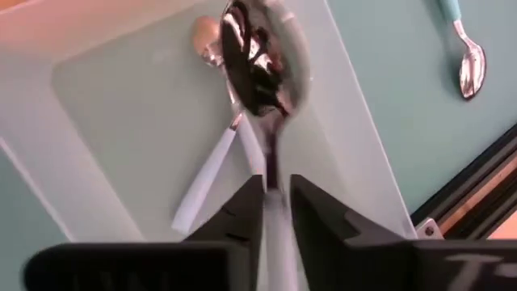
> What's the along-axis gap between the gripper tips and the pale-handled spoon at (260, 60)? (in centimetres) Roughly is fine.
2 centimetres.
> how much do we translate the arm in the plane at right angles to the fingers to target the pale-handled spoon at (260, 60)
(in centimetres) Roughly is fine.
1 centimetre to the left, 5 centimetres up.
